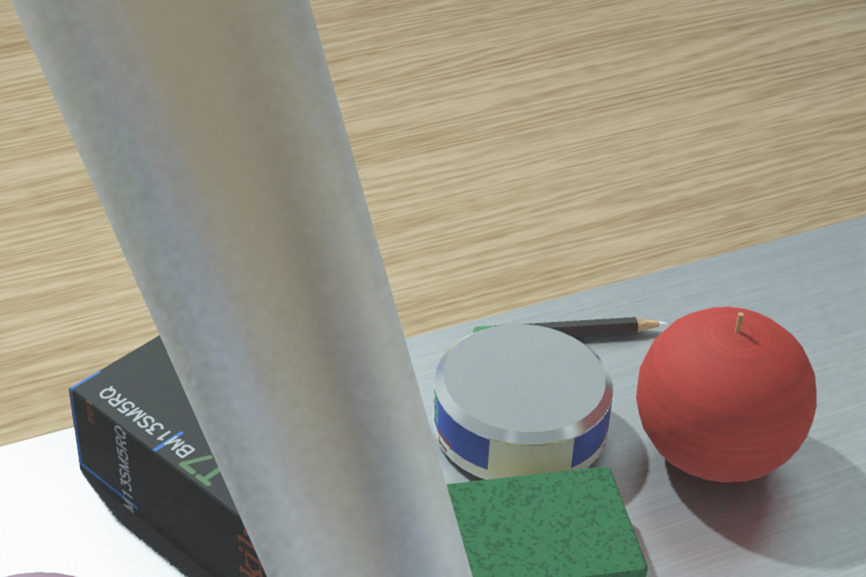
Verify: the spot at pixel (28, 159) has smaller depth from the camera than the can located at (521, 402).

No.

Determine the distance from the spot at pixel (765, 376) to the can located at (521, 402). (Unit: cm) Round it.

Close to 11 cm.

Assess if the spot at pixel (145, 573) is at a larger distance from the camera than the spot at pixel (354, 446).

Yes.

